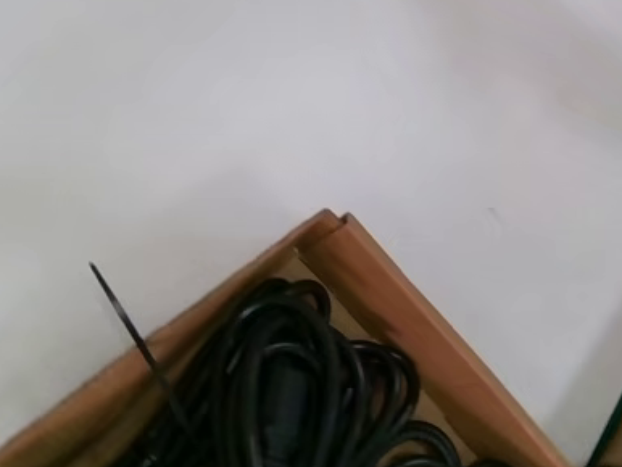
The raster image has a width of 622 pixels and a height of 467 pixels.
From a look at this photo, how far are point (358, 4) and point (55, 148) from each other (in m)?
0.197

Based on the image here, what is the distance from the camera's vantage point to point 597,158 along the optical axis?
1.428ft

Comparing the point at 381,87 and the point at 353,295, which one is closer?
the point at 353,295

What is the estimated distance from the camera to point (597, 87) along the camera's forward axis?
456mm

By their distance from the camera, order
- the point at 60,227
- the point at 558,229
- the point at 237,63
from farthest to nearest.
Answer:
1. the point at 558,229
2. the point at 237,63
3. the point at 60,227

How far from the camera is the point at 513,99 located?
416mm

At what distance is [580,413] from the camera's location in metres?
0.366

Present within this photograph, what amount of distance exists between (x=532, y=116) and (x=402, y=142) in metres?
0.110

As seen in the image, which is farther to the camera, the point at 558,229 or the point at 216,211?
the point at 558,229

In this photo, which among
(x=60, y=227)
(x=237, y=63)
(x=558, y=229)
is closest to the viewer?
(x=60, y=227)

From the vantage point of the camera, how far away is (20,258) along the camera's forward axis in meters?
0.269

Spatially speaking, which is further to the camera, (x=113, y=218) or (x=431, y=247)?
(x=431, y=247)

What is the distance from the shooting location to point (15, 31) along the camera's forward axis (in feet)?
0.974

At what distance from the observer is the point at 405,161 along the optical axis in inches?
14.39

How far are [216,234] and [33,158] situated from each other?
0.279ft

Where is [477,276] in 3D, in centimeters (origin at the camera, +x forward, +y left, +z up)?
(36.3, -9.8, -2.5)

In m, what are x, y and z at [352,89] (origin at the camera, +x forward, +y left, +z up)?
(0.365, -0.024, 0.081)

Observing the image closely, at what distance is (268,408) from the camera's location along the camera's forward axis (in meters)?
0.244

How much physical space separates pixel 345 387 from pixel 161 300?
0.299 ft

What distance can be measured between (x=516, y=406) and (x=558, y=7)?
1.037ft

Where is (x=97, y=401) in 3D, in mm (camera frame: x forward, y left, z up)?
(233, 78, -62)

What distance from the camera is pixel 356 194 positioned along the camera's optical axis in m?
0.346

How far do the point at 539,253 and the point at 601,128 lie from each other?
0.125m
